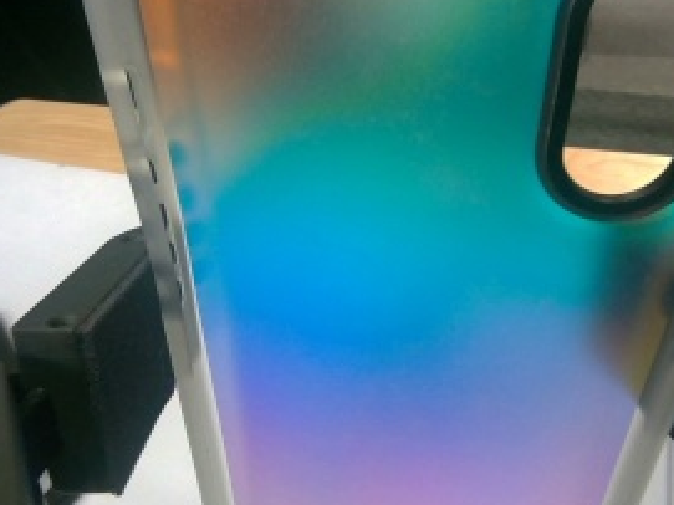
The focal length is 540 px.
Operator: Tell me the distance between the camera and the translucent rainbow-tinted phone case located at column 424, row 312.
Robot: 73 millimetres
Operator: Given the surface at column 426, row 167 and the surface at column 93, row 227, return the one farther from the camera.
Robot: the surface at column 93, row 227
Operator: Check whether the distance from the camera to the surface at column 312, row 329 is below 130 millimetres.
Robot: yes
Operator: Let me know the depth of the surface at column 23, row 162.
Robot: 484 millimetres
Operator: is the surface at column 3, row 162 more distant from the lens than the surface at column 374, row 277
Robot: yes
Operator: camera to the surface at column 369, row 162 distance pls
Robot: 64 millimetres
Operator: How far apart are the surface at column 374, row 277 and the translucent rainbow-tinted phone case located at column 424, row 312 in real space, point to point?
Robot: 9 millimetres
